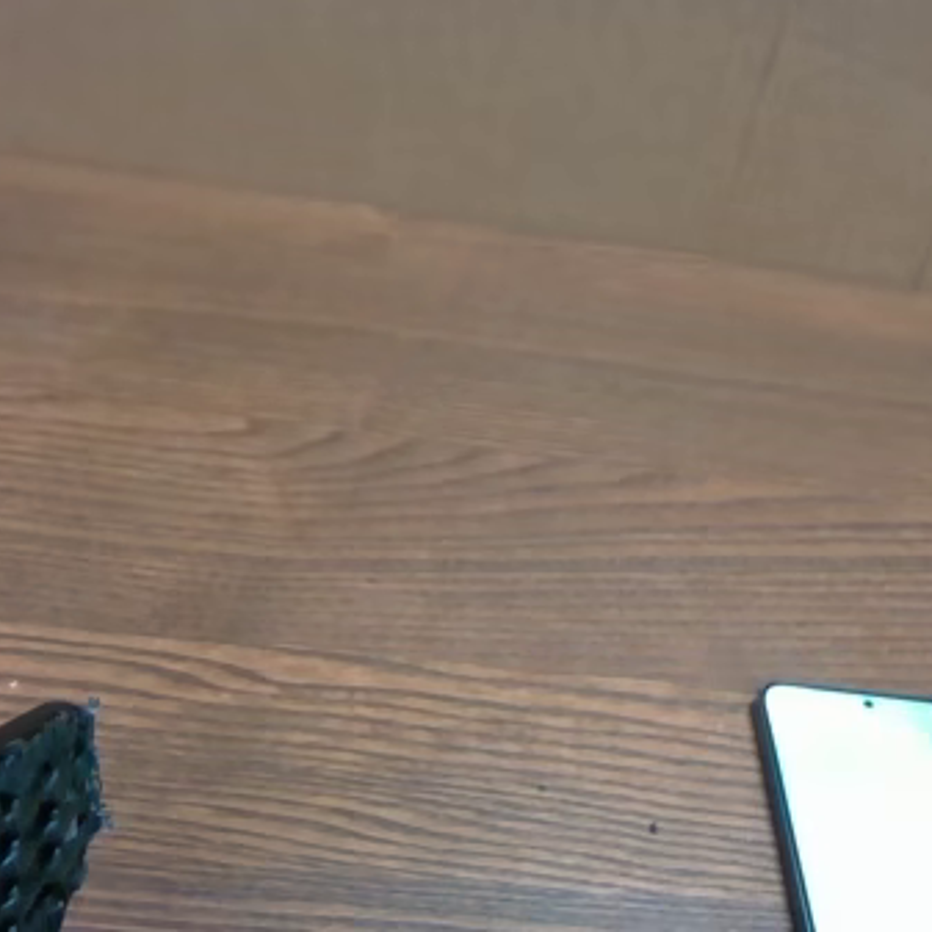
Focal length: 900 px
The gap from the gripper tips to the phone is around 20.9cm.
